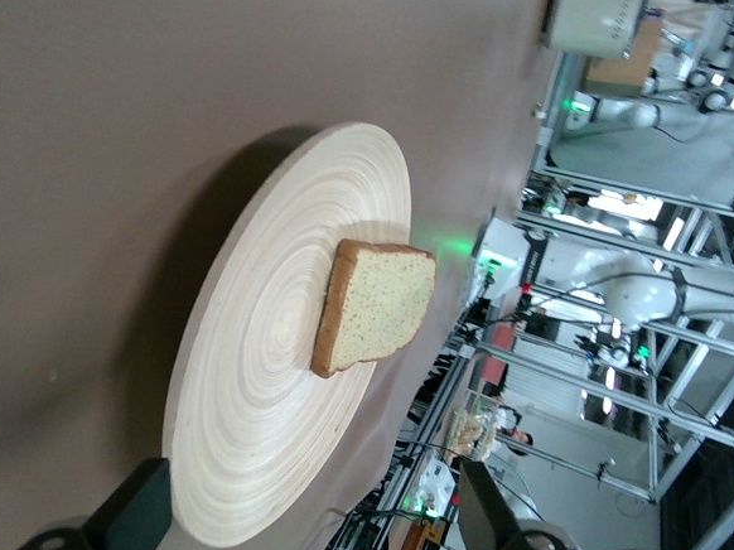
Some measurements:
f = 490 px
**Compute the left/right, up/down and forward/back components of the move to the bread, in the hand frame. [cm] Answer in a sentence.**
From the current fingertip position, the bread is reached by moving 3.9 centimetres right, 4.2 centimetres up and 25.9 centimetres forward.

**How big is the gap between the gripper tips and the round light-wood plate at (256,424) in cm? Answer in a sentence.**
From the fingertips, the distance to the round light-wood plate comes to 20.5 centimetres.

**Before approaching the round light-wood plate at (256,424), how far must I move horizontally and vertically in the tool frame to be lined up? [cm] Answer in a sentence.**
To center the round light-wood plate at (256,424) on the tool axis, the gripper moves 5.7 centimetres left and 5.6 centimetres down.

